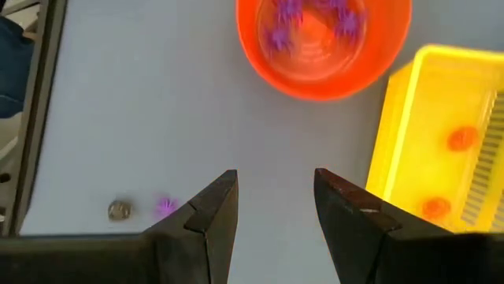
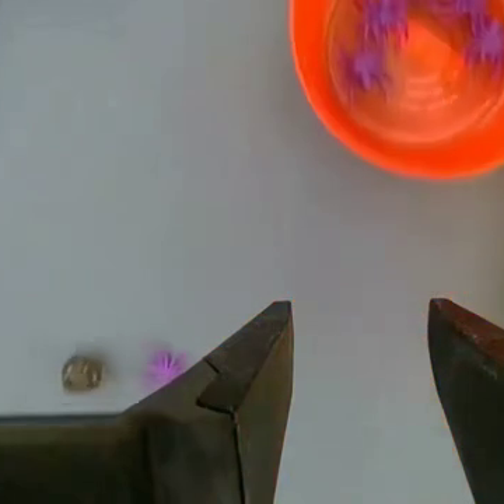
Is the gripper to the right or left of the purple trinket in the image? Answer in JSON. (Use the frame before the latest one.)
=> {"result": "right"}
